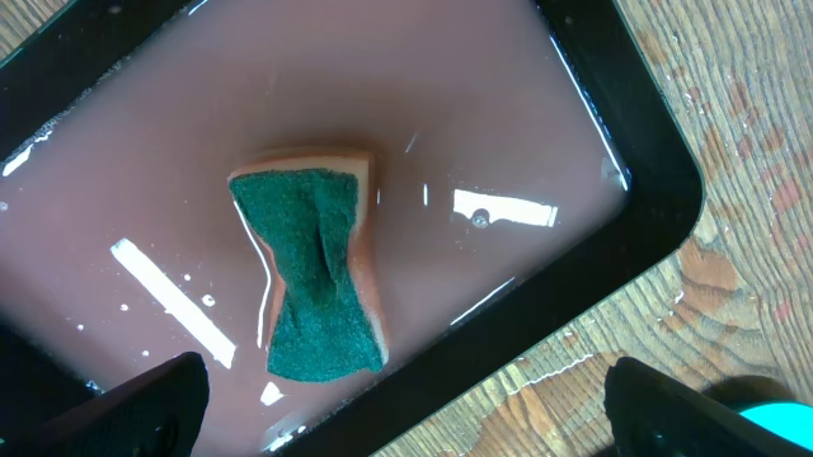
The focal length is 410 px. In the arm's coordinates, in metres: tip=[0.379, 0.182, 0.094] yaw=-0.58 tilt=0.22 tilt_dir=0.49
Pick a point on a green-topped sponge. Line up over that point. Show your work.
Green-topped sponge: at (315, 273)
Where the gripper would land: (384, 250)
Offset right in the picture ~ -0.027 m
Offset up in the picture ~ 0.000 m
Picture right, in the arm's axes = (cos(yaw), sin(yaw)) = (cos(-0.58), sin(-0.58)) = (0.836, -0.548)
Picture up, in the arm's axes = (-sin(yaw), cos(yaw)) = (0.548, 0.836)
Move = offset right * picture right + offset up * picture up = -0.027 * (0.836, -0.548) + 0.000 * (0.548, 0.836) = (-0.023, 0.015) m
Goal = tip + move = (0.379, 0.182) + (-0.023, 0.015) = (0.356, 0.197) m
Distance to move = sqrt((-0.023)**2 + 0.015**2) = 0.027 m
Lined up before the move (within 0.02 m)? 0.027 >= 0.02, so no
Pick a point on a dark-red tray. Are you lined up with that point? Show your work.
Dark-red tray: at (635, 114)
Where the gripper would land: (384, 250)
Offset right in the picture ~ 0.094 m
Offset up in the picture ~ 0.059 m
Picture right, in the arm's axes = (cos(yaw), sin(yaw)) = (cos(-0.58), sin(-0.58)) = (0.836, -0.548)
Picture up, in the arm's axes = (-sin(yaw), cos(yaw)) = (0.548, 0.836)
Move = offset right * picture right + offset up * picture up = 0.094 * (0.836, -0.548) + 0.059 * (0.548, 0.836) = (0.111, -0.002) m
Goal = tip + move = (0.379, 0.182) + (0.111, -0.002) = (0.490, 0.180) m
Distance to move = sqrt(0.111**2 + (-0.002)**2) = 0.111 m
Lined up (within 0.02 m)? 0.111 >= 0.02, so no
